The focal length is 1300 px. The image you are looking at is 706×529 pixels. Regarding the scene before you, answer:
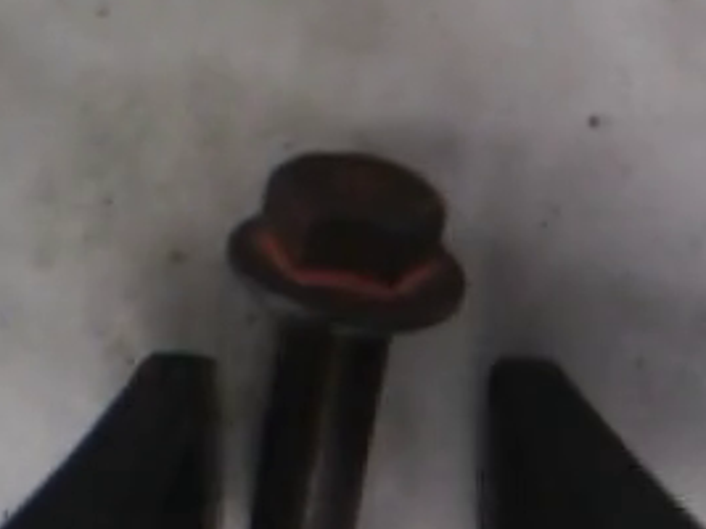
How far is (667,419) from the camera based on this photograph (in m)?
0.130

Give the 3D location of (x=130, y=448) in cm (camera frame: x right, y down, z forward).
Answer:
(-1.6, 1.3, 9.7)

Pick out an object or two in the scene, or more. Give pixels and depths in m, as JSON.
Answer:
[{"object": "rusty bolt", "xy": [321, 424], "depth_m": 0.124}]

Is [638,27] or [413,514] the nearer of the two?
[638,27]

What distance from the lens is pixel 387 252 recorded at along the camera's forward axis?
119 mm

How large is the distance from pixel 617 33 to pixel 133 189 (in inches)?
1.89

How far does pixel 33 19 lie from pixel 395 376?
0.161 ft

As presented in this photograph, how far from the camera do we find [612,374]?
0.129 metres

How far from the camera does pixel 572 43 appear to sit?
117 millimetres

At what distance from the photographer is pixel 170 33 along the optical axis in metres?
0.120

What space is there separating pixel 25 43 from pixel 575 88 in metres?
0.052

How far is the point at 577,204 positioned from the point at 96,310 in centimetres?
4.8

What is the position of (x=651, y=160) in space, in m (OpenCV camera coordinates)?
(0.028, -0.010, 0.121)

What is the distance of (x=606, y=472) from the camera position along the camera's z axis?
0.096m

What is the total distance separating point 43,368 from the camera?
0.133m

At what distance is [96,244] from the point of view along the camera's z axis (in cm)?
12.8
